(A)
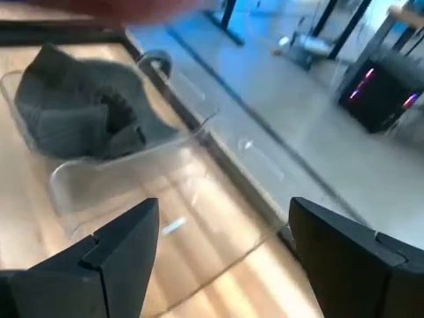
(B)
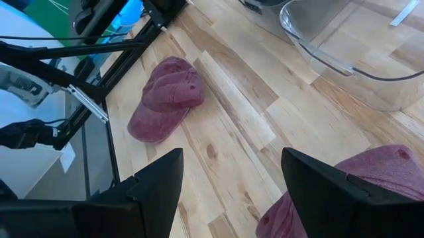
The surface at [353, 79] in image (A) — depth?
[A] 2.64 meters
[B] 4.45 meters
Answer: A
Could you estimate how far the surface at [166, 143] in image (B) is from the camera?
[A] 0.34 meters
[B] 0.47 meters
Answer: B
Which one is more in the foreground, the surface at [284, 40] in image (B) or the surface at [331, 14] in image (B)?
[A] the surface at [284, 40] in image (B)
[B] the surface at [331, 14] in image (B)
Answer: B
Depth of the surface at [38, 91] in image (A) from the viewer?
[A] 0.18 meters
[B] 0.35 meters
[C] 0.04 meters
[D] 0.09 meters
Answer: B
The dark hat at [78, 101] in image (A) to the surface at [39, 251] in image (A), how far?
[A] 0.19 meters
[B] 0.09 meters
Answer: A
